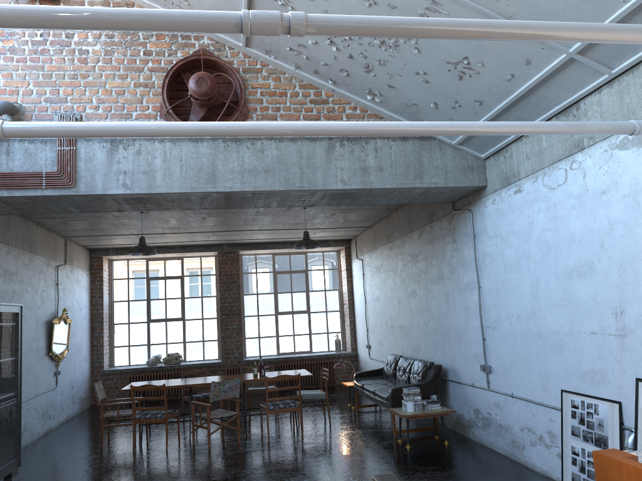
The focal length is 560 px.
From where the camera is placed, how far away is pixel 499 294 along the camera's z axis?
7.00 meters

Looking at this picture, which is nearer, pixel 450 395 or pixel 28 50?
pixel 28 50

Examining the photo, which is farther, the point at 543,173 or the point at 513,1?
the point at 543,173

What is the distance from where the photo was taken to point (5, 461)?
707cm

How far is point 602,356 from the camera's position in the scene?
5109 millimetres

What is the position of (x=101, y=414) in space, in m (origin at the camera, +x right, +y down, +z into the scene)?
(-3.54, 2.82, 8.99)

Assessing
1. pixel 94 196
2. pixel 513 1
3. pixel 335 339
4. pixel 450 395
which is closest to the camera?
pixel 513 1

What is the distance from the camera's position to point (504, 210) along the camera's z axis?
680 centimetres

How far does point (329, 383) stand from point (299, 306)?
2.35 metres

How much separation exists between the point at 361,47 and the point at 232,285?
9.81m

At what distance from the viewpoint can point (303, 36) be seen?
2.33 m

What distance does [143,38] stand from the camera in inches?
270

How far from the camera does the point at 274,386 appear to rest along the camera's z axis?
11.1 m

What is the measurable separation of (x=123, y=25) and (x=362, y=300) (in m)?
12.4

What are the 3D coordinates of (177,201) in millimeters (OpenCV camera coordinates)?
(-1821, -496, 7036)

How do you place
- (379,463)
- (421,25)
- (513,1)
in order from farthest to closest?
(379,463), (513,1), (421,25)

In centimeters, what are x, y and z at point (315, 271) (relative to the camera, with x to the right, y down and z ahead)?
(-15, 89, 1594)

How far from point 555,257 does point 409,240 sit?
15.2ft

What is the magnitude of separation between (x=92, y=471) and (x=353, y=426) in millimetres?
4082

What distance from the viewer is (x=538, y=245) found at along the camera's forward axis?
6.08 meters

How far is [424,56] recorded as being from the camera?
18.5ft

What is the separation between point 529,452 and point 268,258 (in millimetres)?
10317

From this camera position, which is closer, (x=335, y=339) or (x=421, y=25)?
(x=421, y=25)
